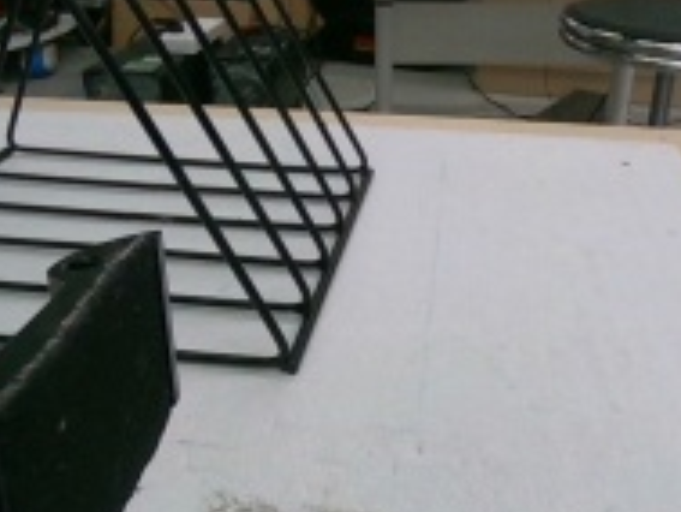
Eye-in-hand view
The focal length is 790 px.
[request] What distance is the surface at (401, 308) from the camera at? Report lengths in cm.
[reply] About 28.2 cm.
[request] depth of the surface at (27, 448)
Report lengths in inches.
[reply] About 2.7 in.
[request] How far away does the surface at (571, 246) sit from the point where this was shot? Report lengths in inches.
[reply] About 12.6 in.
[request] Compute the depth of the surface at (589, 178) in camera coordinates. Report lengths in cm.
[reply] About 38.1 cm.
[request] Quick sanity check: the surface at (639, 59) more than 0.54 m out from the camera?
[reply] Yep.
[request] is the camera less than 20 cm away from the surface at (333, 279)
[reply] Nope.
